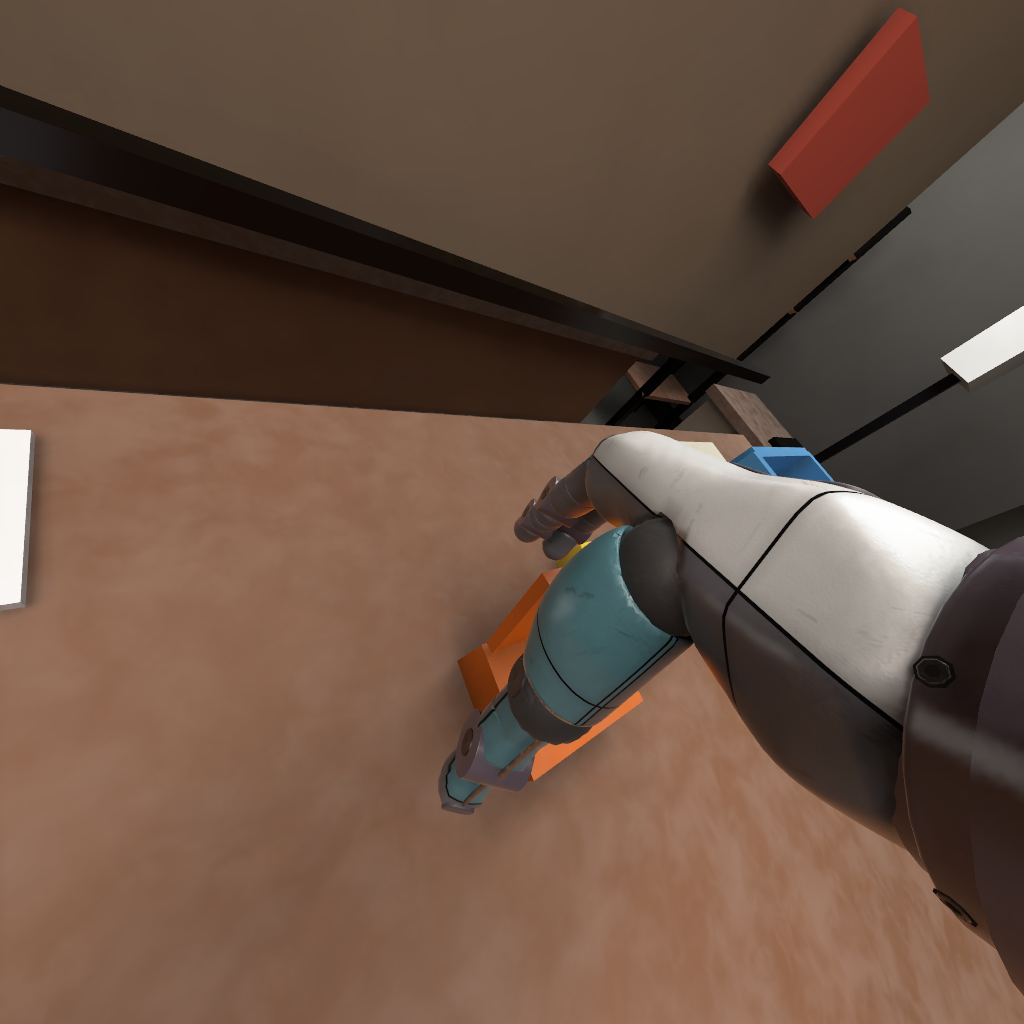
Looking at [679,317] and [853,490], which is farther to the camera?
[679,317]

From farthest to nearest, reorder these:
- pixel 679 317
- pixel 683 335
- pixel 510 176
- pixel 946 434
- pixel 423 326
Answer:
pixel 946 434, pixel 423 326, pixel 683 335, pixel 679 317, pixel 510 176

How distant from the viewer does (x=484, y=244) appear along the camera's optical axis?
54.3 cm

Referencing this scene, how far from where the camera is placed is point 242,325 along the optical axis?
1126 mm

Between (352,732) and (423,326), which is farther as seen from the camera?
(423,326)

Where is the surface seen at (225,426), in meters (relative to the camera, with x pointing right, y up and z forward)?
(-0.262, 0.078, 0.351)

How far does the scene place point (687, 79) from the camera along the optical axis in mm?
470

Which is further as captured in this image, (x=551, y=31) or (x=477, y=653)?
(x=551, y=31)

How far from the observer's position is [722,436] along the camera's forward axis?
3.438 ft

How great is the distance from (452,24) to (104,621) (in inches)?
22.41

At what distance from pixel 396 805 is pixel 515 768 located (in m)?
0.192

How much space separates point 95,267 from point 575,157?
1123mm

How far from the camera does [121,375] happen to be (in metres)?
1.110

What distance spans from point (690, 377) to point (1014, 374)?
4.787 feet

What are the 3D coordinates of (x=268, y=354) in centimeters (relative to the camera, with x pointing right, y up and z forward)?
(-78.3, 50.6, 123.3)

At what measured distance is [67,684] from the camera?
221 millimetres

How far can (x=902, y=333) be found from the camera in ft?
6.324

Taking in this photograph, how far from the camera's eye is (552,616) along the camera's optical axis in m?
0.107

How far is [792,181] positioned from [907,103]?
0.556ft

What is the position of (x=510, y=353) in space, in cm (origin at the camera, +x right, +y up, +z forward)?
(-0.7, 68.9, 166.9)

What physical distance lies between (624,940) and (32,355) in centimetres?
165.4

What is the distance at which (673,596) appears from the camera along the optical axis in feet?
0.287

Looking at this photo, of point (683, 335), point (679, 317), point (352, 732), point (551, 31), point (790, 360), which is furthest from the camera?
point (790, 360)
